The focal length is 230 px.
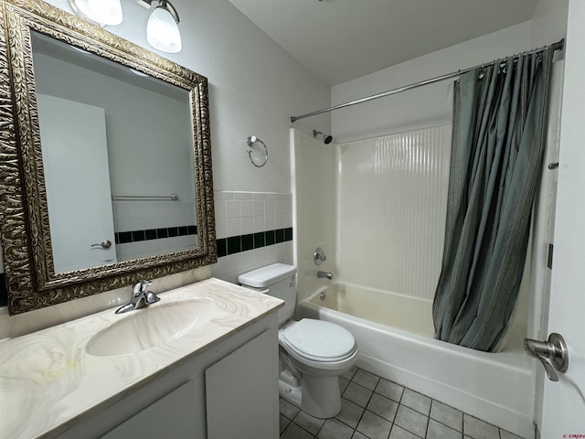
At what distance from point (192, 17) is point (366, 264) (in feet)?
7.30

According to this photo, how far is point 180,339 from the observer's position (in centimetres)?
69

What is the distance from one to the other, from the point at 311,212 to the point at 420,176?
0.97 meters

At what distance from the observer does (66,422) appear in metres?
0.43

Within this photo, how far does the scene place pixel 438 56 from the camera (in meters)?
1.80

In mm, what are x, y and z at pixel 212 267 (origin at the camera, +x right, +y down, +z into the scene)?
(-452, 271, 1287)

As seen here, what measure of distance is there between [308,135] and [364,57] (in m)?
0.74

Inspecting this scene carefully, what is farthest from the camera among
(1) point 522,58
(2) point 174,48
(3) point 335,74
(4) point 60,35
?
(3) point 335,74

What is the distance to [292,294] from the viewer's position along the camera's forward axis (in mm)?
1613

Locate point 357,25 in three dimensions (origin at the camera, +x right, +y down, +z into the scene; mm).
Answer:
(428, -1273, 1491)

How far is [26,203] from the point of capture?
72 cm

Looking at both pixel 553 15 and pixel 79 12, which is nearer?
pixel 79 12

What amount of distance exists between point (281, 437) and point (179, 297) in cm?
94

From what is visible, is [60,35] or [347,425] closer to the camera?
[60,35]

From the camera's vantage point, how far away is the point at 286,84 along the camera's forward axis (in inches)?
69.5

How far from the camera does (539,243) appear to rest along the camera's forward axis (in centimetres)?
114

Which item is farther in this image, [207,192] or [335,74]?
[335,74]

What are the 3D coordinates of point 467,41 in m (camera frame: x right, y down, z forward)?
(1.29, -1.31, 1.68)

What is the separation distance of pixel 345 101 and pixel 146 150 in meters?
1.91

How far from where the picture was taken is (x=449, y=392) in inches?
53.2

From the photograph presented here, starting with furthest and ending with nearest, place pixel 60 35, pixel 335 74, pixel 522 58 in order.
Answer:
pixel 335 74 → pixel 522 58 → pixel 60 35

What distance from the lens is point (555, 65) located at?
1.10 metres

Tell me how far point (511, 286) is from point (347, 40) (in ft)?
6.17
